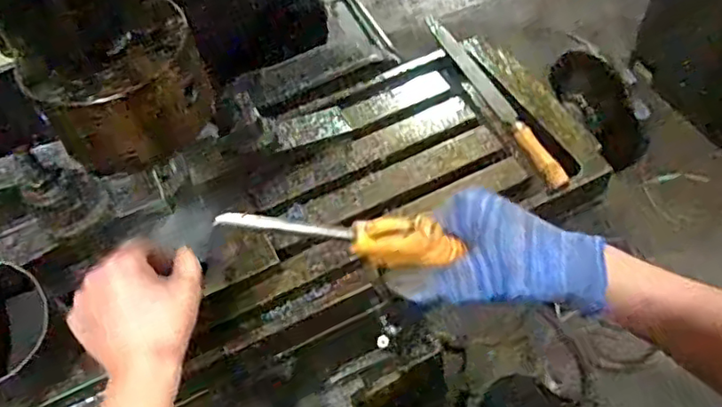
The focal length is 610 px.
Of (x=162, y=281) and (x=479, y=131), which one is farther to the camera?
(x=479, y=131)

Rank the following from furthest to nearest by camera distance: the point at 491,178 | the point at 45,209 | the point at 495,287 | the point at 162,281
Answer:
the point at 491,178
the point at 45,209
the point at 162,281
the point at 495,287

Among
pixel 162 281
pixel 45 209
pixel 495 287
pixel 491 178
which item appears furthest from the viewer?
pixel 491 178

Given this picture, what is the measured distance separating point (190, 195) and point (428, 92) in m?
0.289

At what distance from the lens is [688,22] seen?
1.580 metres

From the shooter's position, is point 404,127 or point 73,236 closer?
point 73,236

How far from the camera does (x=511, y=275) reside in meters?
0.362

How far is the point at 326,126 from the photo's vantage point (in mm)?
615

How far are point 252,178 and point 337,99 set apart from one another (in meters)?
0.149

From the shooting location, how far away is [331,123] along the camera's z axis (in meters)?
0.620

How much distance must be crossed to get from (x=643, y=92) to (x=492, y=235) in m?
1.716

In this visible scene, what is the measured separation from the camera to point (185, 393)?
630mm

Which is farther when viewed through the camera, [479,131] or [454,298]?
[479,131]

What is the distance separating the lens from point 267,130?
0.583 metres

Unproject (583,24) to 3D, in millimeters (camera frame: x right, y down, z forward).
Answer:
(789, -636, 2172)

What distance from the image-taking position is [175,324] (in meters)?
0.419

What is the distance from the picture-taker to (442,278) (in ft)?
1.178

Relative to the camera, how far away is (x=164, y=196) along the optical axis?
22.67 inches

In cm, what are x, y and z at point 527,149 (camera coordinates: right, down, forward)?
(16.8, -5.4, 61.6)

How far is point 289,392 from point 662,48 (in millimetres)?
1520

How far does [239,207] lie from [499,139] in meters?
0.284

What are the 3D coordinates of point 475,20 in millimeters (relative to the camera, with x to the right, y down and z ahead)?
(401, -639, 2139)

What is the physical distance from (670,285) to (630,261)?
25 millimetres
